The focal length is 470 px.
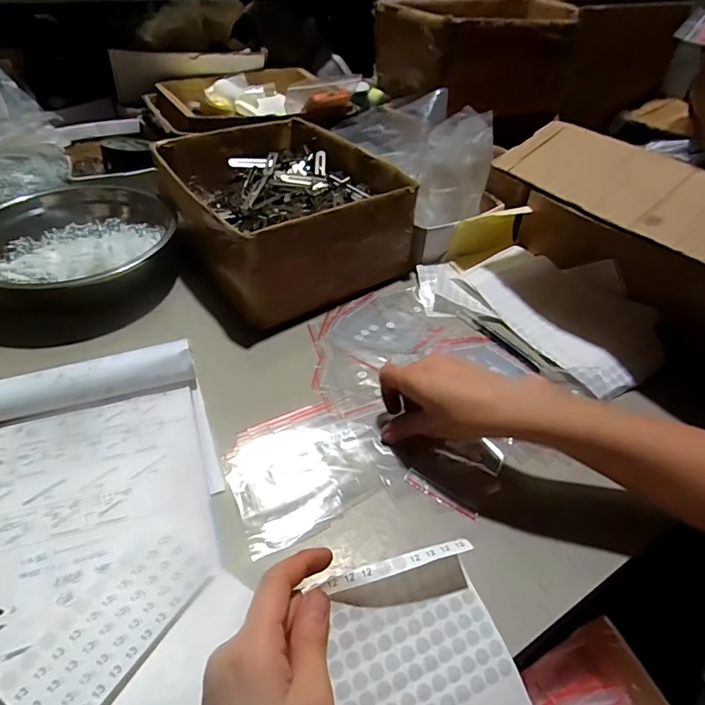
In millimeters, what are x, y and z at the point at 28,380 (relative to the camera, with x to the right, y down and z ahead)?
(-301, 26, 440)

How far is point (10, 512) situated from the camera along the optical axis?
14.89 inches

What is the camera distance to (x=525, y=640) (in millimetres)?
337

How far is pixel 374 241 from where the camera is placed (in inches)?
23.73

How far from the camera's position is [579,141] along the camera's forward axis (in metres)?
0.53

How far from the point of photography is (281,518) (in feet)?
1.29

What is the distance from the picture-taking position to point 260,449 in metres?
0.44

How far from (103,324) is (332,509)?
40.5 centimetres

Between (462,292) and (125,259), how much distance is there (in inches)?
16.73

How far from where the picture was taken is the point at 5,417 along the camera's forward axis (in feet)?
1.43

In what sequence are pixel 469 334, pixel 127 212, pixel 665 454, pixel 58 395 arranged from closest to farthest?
1. pixel 665 454
2. pixel 58 395
3. pixel 469 334
4. pixel 127 212

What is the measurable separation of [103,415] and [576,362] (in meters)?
0.49

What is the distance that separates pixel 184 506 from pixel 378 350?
10.57 inches

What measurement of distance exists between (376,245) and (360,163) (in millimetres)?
145

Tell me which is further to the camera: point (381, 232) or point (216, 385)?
point (381, 232)

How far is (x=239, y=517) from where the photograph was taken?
0.39 metres

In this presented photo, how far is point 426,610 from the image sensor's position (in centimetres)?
33.4

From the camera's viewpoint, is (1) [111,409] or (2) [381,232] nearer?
(1) [111,409]

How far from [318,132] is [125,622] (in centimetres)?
66.1

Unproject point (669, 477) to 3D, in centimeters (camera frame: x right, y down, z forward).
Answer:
(22.9, 9.0, 34.3)

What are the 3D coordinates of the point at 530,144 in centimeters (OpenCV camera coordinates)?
(21.1, -24.7, 56.3)

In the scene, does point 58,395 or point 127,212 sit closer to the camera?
point 58,395

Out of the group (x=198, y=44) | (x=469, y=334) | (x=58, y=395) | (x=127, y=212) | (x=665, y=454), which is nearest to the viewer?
(x=665, y=454)
